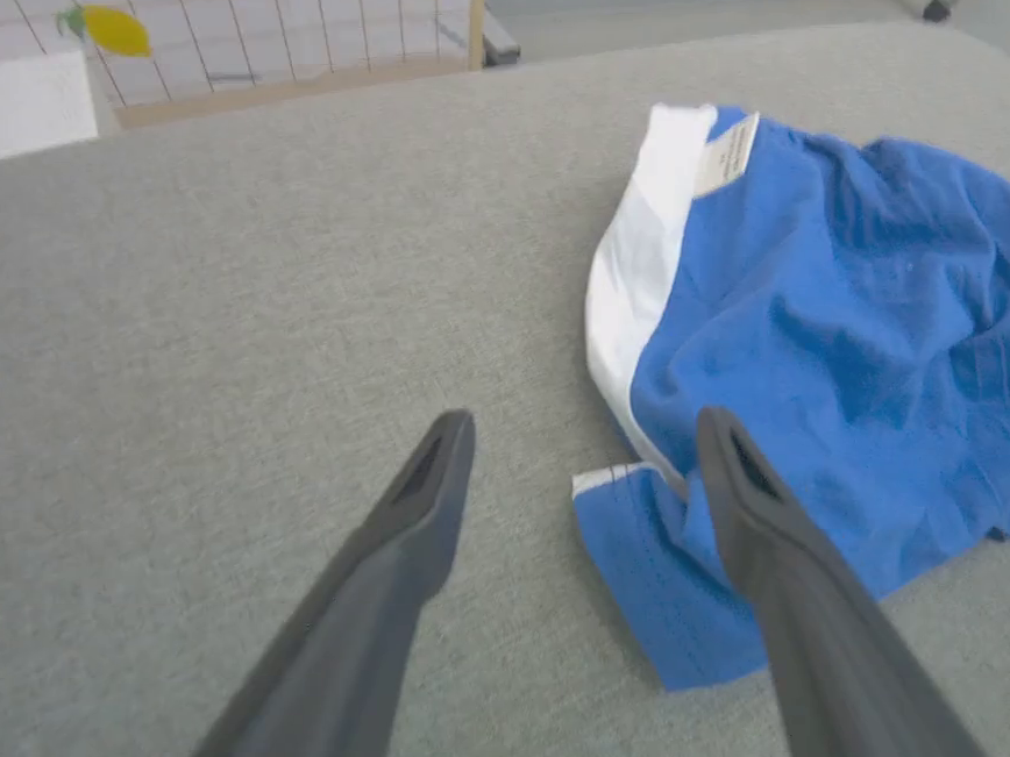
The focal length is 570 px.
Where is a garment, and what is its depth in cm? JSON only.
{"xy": [866, 340], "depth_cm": 17.5}
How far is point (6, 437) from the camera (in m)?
0.17
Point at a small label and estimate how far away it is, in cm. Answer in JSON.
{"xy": [726, 154], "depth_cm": 21.3}
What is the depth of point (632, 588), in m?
0.16
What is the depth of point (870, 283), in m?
0.20
